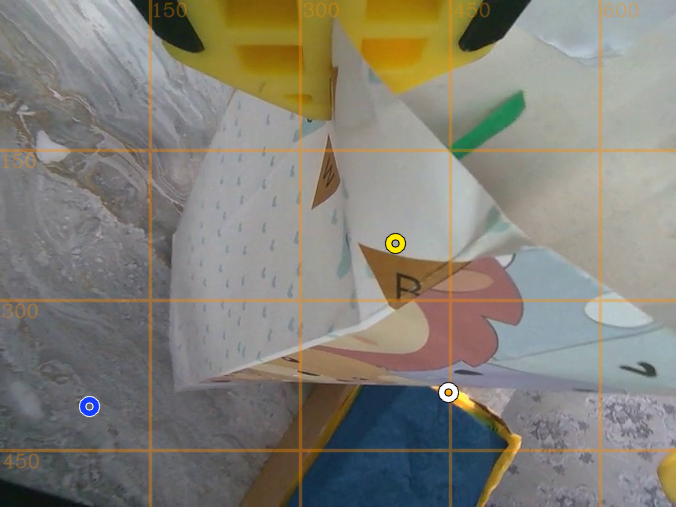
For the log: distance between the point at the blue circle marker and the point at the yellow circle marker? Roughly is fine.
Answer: about 13 inches
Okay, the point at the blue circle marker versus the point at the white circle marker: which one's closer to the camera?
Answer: the point at the blue circle marker
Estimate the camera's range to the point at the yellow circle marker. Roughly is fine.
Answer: about 3 inches
